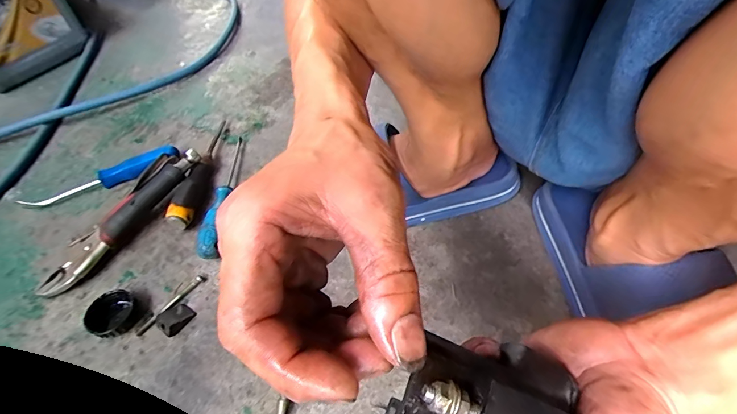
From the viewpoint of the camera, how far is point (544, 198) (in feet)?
1.357

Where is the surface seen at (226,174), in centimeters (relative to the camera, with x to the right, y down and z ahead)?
(-18.3, -4.2, 49.9)

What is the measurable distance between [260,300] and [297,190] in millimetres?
43

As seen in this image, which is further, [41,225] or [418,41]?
[41,225]

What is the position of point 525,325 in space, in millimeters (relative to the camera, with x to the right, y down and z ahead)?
(144, 108, 353)

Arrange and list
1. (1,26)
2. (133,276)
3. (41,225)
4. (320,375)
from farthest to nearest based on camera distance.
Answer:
(1,26)
(41,225)
(133,276)
(320,375)

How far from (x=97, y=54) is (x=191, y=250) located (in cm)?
57.1

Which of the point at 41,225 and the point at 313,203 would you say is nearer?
the point at 313,203

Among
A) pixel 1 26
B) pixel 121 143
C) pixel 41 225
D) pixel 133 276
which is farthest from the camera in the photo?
pixel 1 26

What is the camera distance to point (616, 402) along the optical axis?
161mm

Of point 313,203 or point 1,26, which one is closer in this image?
point 313,203

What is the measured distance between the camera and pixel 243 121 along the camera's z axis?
58.4 cm

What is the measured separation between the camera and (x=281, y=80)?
0.647 m

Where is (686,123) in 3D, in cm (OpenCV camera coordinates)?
(11.1, -2.9, 13.5)

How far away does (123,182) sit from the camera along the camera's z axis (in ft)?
1.657

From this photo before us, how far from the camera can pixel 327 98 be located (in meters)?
0.202

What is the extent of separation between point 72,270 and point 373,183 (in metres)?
0.404

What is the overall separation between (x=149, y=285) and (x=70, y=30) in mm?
633

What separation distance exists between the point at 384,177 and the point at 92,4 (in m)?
1.042

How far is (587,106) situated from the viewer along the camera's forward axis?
0.228m

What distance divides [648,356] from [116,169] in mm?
572

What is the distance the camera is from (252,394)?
331mm

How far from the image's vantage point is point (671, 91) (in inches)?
5.62
